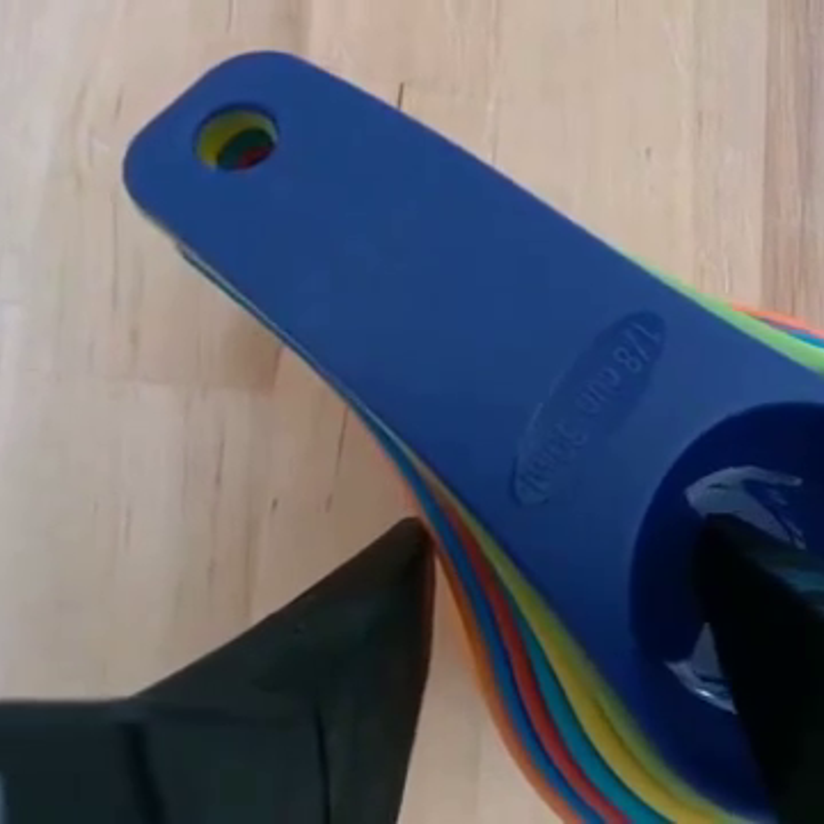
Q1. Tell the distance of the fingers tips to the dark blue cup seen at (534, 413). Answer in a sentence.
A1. The straight-line distance between the gripper tips and the dark blue cup seen at (534, 413) is 3.6cm.

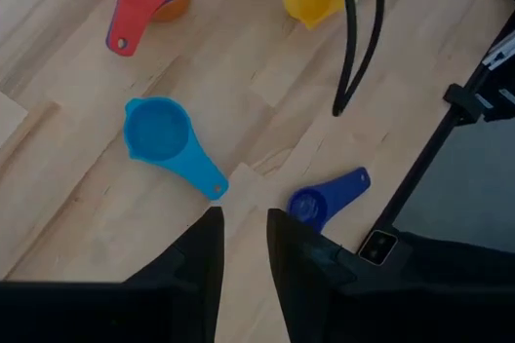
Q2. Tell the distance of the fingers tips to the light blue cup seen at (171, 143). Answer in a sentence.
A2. The straight-line distance between the gripper tips and the light blue cup seen at (171, 143) is 26.0cm.

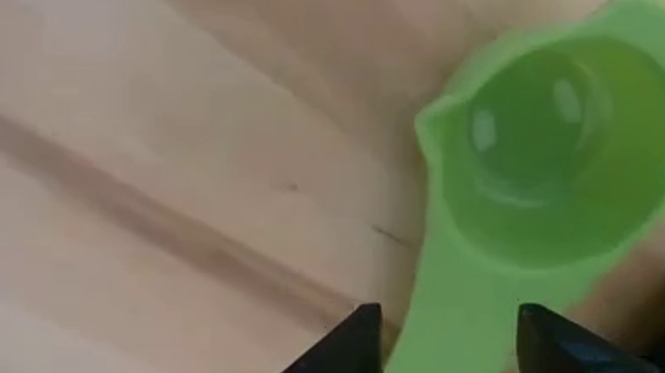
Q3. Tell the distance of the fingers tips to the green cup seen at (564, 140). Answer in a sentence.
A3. The straight-line distance between the gripper tips and the green cup seen at (564, 140) is 6.5cm.

